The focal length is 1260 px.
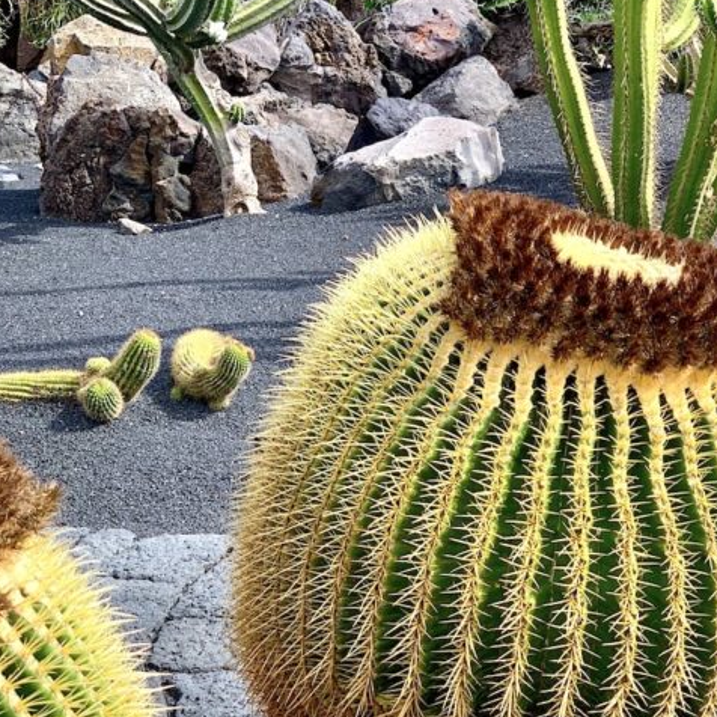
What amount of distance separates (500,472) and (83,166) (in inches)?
267

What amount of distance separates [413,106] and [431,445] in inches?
299

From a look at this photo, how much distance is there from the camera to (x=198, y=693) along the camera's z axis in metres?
2.81

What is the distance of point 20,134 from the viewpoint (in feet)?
36.4

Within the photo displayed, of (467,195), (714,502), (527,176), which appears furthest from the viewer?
(527,176)

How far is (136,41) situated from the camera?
39.0 feet

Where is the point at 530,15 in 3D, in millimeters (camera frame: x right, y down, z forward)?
(493, -978, 3621)

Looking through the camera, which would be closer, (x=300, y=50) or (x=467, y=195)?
(x=467, y=195)

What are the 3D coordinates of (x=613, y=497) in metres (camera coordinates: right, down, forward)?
(0.33, 0.18, 1.64)

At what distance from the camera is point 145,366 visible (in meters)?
4.72

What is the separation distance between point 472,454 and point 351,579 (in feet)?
0.85

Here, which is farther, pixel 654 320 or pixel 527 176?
pixel 527 176

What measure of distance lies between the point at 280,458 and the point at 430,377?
340 mm

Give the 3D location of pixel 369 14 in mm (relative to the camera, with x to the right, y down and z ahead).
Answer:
(120, -3637, 13418)

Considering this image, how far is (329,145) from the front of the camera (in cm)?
919

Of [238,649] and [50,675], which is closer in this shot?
[50,675]

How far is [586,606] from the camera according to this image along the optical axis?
64.2 inches

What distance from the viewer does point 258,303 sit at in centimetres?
607

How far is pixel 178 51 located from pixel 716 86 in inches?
188

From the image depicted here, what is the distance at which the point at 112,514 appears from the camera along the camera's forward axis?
4.25 meters

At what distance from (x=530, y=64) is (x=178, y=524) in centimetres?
719

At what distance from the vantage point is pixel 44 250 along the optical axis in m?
7.20

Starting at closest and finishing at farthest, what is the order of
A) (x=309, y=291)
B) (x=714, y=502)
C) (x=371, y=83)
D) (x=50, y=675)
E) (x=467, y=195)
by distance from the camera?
(x=50, y=675) → (x=714, y=502) → (x=467, y=195) → (x=309, y=291) → (x=371, y=83)
